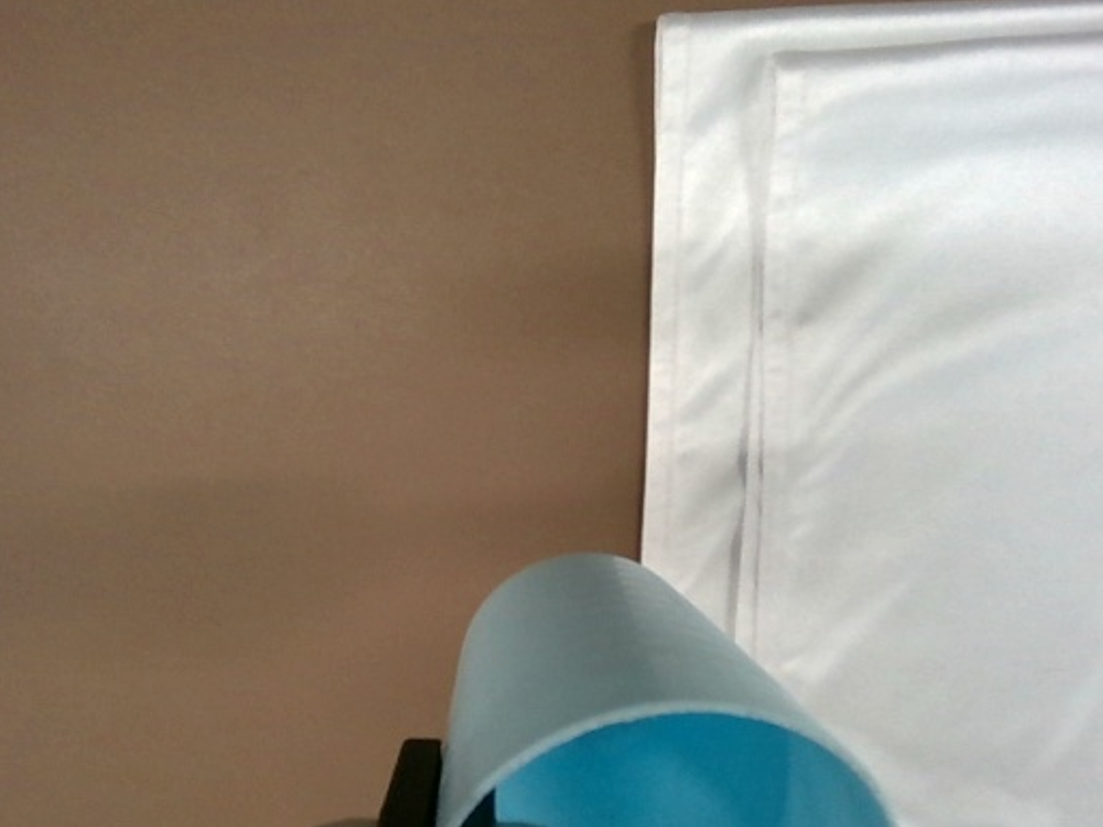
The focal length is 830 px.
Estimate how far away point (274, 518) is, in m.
0.357
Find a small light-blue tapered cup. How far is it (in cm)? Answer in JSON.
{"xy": [635, 757], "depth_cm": 20.8}
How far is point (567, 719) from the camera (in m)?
0.129
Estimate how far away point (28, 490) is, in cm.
35.4
